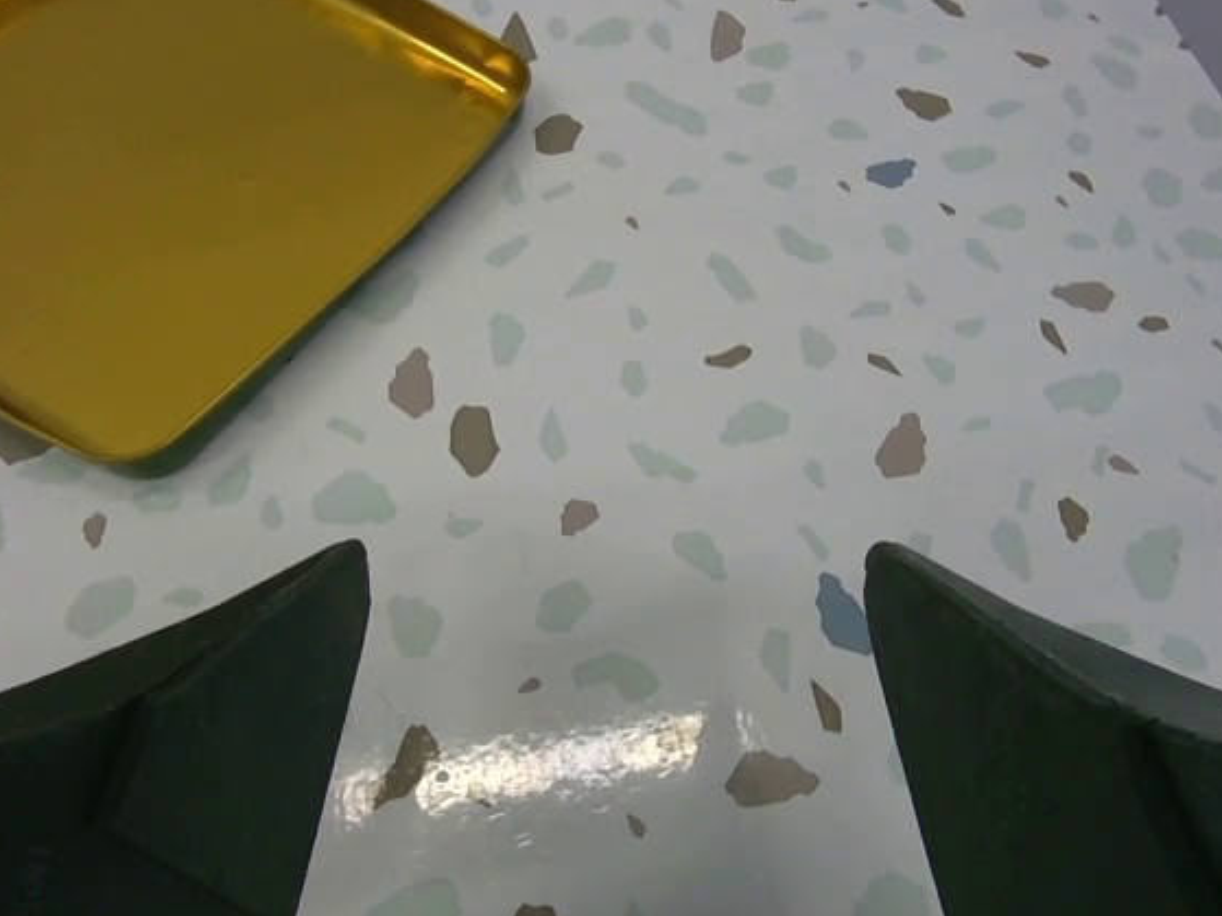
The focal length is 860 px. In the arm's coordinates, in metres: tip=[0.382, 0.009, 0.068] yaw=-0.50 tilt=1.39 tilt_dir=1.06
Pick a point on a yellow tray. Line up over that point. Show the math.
Yellow tray: pixel (175, 125)
Going straight down, the gripper lands at: (596, 662)
Offset right in the image ≈ -0.131 m
Offset up in the image ≈ 0.157 m
Image right, in the arm's axes = (cos(yaw), sin(yaw)) = (cos(-0.50), sin(-0.50)) = (0.878, -0.479)
Image up, in the arm's axes = (-sin(yaw), cos(yaw)) = (0.479, 0.878)
Move = offset right × image right + offset up × image up = -0.131 × (0.878, -0.479) + 0.157 × (0.479, 0.878) = (-0.040, 0.201) m
Target = tip + move = (0.382, 0.009) + (-0.040, 0.201) = (0.342, 0.210) m
Distance to move = √((-0.040)² + 0.201²) = 0.205 m
Lined up before the move (within 0.02 m)? 0.205 ≥ 0.02, so no
